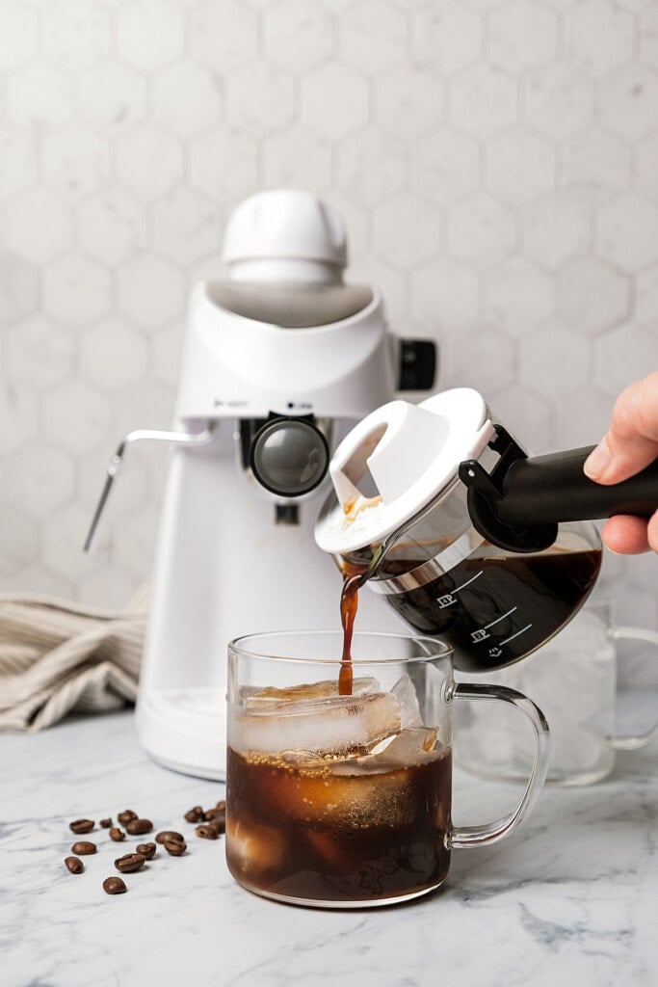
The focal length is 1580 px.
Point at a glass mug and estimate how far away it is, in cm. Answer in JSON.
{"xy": [351, 767], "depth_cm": 59.4}
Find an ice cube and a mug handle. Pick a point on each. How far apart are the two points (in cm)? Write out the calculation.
Ice cube: at (316, 725), depth ≈ 59.5 cm
Mug handle: at (536, 771), depth ≈ 62.4 cm
Gap across the image ≈ 9.0 cm
Depth gap = 62.4 − 59.5 = 2.9 cm
Distance = √(gap across the image² + depth gap²) = √(9.0² + 2.9²) = 9.5 cm
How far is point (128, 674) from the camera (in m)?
0.926
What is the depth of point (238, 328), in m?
0.776
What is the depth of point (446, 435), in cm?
62.9
